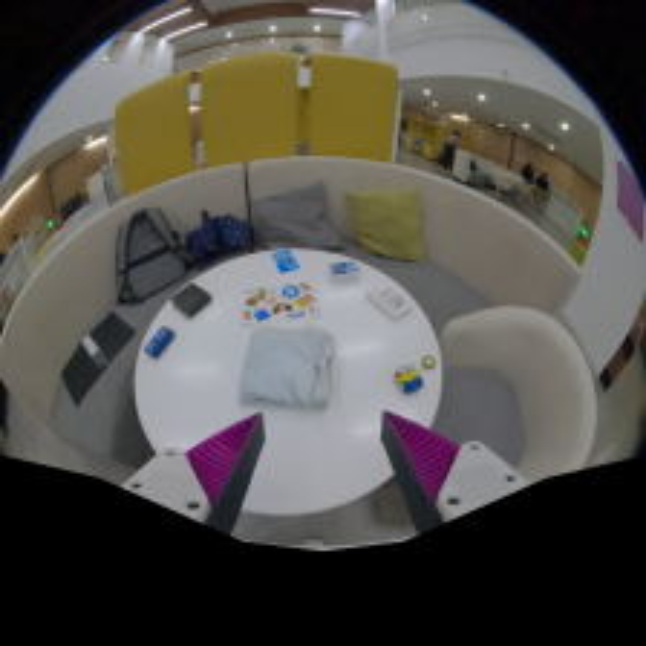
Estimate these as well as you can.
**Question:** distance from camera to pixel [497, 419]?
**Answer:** That's 66.7 cm.

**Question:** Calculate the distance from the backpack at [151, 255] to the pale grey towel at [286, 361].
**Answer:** It comes to 103.1 cm.

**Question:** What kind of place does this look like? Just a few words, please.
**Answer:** An open indoor lounge area

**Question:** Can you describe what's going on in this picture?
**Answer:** Two gripper fingers with purple ribbed sides reach toward a round white table holding a folded pale cloth, a sheet of colourful stickers or pictures, and several small items. A curved, light-coloured seat with cushions and bags wraps around the table, with tall yellow panels behind it. Farther back, a few people can be seen in a large, bright indoor space.

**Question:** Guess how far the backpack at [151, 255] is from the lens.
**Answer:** Approximately 103.8 cm.

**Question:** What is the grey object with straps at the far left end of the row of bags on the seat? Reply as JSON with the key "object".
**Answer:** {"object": "backpack"}

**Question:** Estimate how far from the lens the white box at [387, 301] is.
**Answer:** Approximately 68.9 cm.

